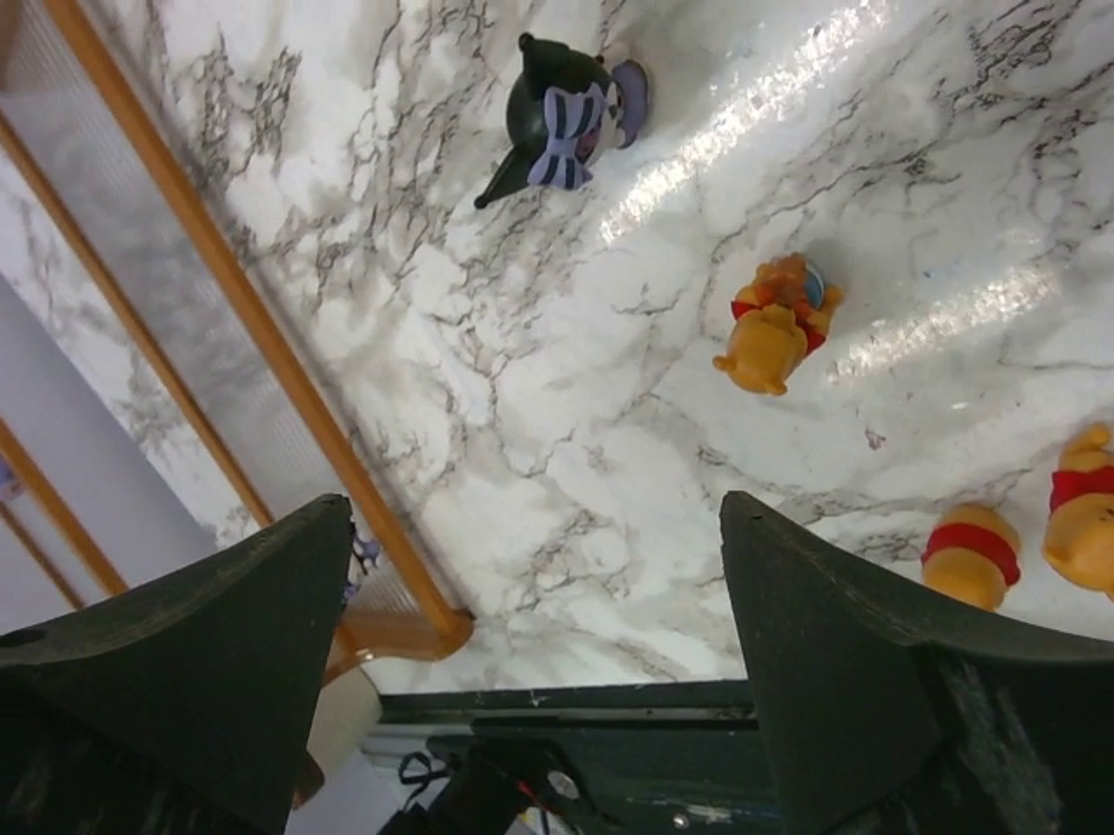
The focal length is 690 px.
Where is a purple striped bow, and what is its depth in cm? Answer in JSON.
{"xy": [575, 113], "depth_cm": 19.4}
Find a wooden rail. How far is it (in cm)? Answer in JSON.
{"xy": [133, 112], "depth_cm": 37.3}
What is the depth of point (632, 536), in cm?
35.0
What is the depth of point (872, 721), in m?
0.08
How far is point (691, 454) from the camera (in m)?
0.30
